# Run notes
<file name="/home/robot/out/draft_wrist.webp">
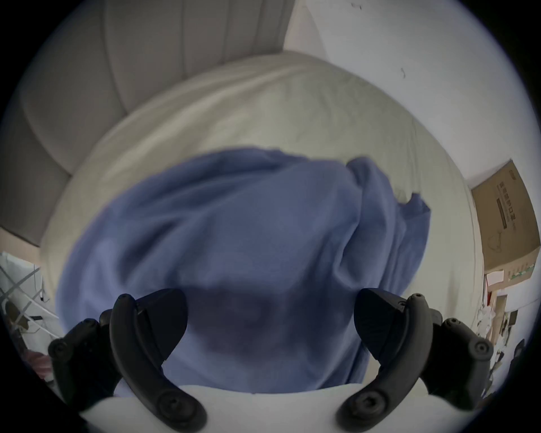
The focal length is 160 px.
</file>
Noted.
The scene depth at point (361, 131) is 0.242 m.
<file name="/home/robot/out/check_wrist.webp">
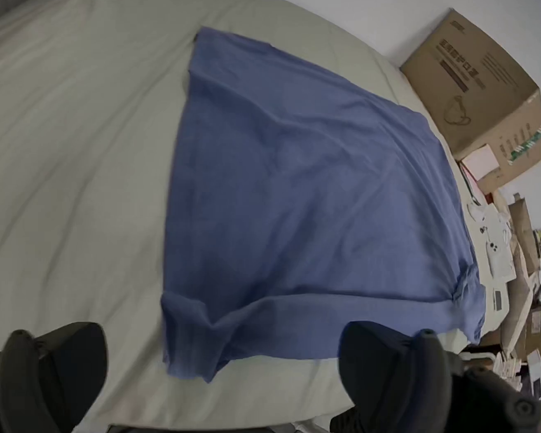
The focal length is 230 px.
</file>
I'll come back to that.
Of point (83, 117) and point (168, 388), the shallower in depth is point (168, 388).
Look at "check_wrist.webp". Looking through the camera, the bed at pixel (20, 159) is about 0.111 m away.
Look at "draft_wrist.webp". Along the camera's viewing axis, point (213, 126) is 0.185 m out.
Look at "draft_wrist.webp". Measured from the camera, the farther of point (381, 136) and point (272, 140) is point (381, 136).
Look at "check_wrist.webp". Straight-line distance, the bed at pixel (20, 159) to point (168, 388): 0.216 m.
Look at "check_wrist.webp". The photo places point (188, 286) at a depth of 0.148 m.
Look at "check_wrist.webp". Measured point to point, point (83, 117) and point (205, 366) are 0.233 m apart.
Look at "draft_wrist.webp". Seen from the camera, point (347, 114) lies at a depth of 0.262 m.
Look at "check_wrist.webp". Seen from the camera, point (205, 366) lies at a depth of 0.129 m.
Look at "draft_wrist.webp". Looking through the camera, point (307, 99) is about 0.254 m away.
